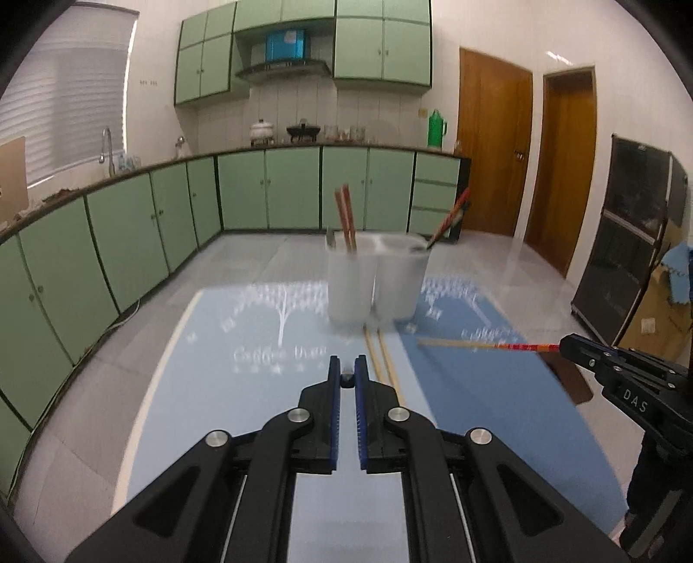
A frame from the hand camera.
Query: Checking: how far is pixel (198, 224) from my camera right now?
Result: 1833 mm
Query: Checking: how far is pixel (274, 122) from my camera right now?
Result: 2186 mm
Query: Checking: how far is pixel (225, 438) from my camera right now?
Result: 60 mm
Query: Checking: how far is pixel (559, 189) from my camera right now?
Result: 1904 mm
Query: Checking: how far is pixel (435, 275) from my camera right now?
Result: 1695 mm
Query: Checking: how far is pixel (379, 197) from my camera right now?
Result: 2044 mm
